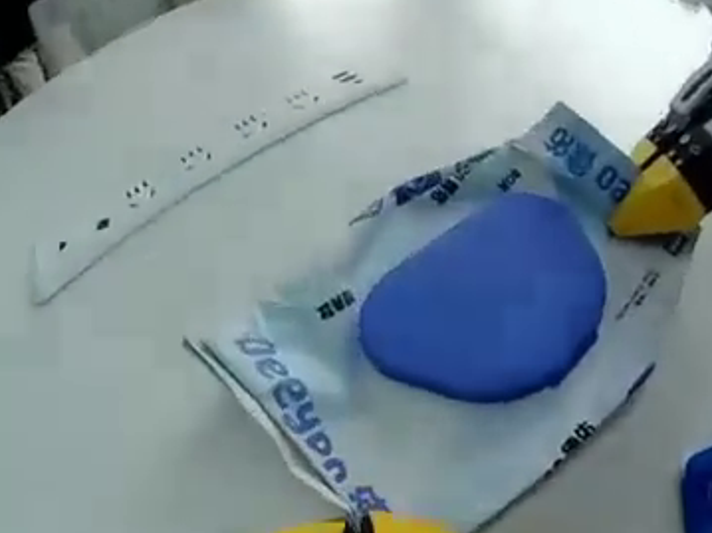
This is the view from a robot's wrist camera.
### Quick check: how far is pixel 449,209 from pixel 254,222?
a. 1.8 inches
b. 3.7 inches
b

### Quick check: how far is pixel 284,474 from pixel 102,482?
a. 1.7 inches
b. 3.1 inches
b

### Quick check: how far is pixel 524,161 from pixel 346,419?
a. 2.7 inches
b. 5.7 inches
b

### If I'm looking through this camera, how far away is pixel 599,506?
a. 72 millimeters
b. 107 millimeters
b

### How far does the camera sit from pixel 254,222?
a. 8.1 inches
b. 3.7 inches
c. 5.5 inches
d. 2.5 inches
a

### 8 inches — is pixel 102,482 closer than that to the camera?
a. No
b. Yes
b

